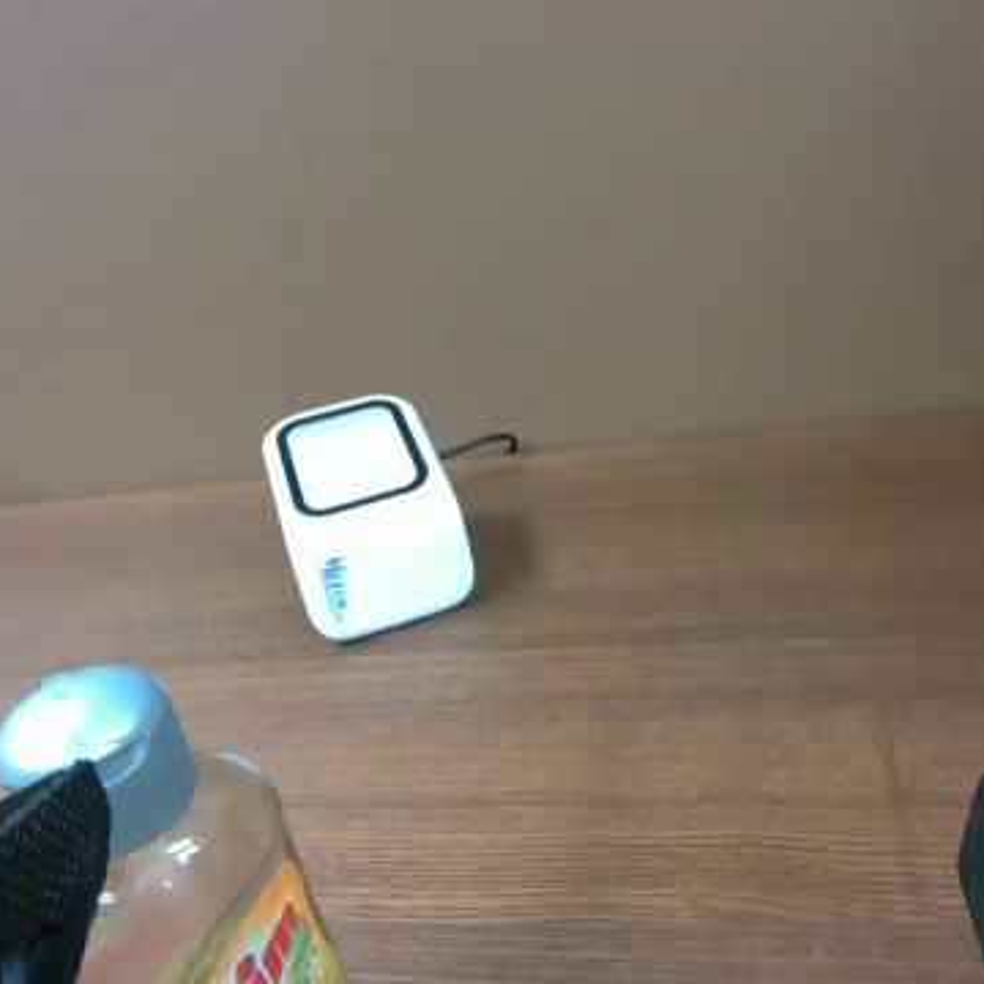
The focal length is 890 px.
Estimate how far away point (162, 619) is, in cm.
51.1
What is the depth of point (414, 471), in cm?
48.3
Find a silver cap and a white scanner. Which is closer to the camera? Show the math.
Silver cap: pixel (97, 714), depth ≈ 16.0 cm
White scanner: pixel (370, 517), depth ≈ 45.1 cm
Depths: 16.0 < 45.1
Answer: silver cap
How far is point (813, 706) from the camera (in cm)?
36.3
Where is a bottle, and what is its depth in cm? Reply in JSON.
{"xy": [206, 917], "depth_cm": 16.9}
